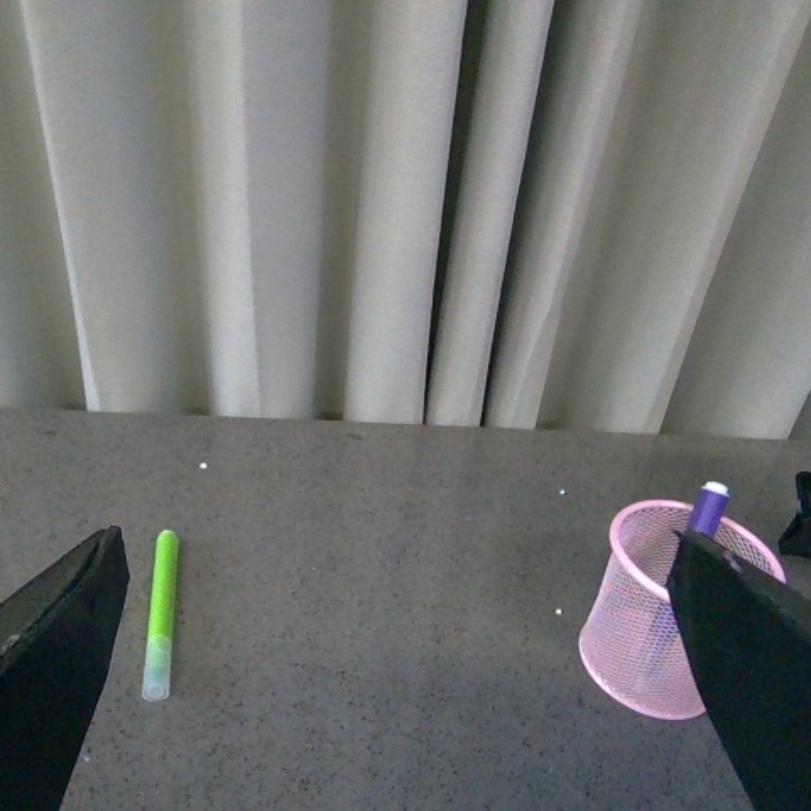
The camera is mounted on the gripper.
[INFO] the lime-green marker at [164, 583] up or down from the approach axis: down
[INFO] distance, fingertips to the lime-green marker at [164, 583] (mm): 380
